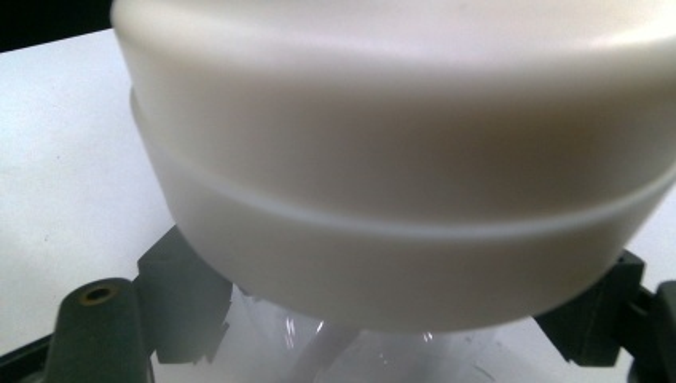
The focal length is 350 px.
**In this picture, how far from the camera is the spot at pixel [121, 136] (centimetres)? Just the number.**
22.0

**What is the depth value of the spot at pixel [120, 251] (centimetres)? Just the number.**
15.3

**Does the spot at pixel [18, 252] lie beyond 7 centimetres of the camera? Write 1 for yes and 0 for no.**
1

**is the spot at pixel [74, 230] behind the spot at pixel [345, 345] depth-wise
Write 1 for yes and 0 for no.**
1

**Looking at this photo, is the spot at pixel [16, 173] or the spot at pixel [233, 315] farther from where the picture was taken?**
spot at pixel [16, 173]

